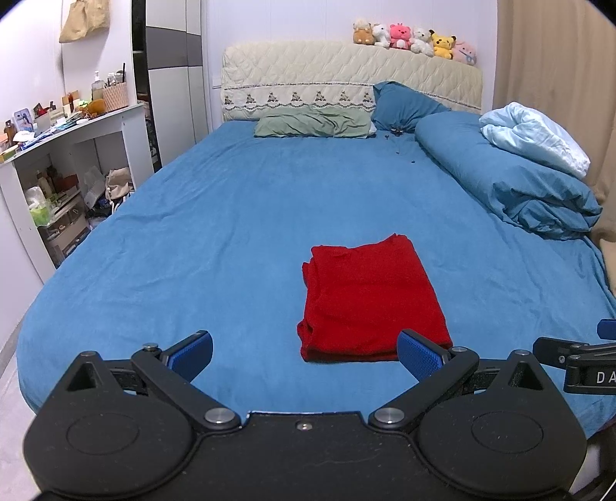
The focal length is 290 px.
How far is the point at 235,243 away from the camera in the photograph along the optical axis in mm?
616

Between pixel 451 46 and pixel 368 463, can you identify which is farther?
pixel 451 46

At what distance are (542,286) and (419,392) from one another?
25.74 inches

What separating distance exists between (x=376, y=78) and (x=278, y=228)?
150.2 centimetres

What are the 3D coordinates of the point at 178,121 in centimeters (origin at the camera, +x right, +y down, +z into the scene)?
(-79.1, -91.1, 150.3)

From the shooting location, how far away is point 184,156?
1.114 m

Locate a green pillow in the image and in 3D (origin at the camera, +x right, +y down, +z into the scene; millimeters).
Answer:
(312, 123), at (41, -757, 1386)

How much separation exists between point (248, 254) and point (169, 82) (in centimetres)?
147.5

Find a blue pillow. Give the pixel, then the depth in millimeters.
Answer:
(404,104), 1460 millimeters

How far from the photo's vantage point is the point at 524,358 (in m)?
0.081

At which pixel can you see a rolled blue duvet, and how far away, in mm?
(512, 181), 643 mm

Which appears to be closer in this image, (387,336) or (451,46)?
(387,336)

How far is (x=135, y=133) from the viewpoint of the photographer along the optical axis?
3.301ft

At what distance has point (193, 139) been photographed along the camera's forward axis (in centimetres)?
167.3

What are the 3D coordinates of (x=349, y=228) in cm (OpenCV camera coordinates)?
(10.6, -9.1, 66.6)

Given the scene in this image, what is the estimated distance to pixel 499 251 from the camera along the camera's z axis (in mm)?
587

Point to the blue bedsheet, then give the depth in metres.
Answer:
(231, 231), 0.655 metres

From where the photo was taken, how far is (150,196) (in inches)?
31.74

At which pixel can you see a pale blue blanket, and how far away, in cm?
(535, 139), 59.7 cm

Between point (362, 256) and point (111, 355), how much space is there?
49.3 cm

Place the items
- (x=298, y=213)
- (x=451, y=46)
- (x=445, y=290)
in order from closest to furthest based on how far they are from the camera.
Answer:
(x=445, y=290) → (x=298, y=213) → (x=451, y=46)

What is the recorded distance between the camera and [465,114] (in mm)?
1140

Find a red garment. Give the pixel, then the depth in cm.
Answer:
(370,301), 46.3 cm
